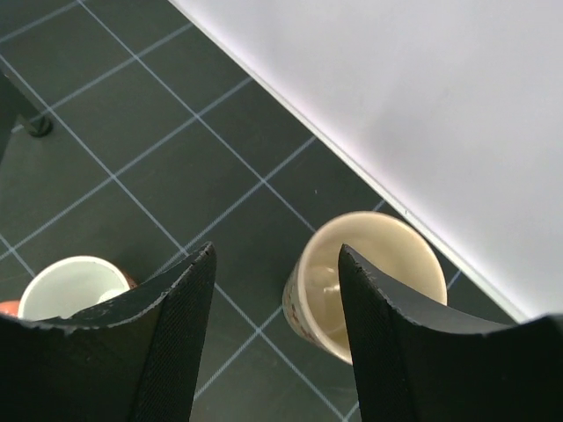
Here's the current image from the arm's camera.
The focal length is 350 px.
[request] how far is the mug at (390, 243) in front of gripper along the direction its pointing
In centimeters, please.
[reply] 4.7 cm
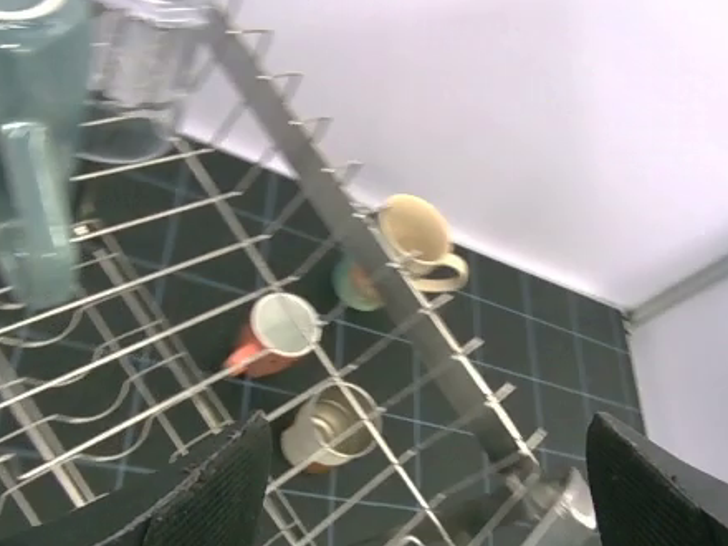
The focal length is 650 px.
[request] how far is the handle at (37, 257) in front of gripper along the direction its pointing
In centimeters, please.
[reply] 8.3 cm
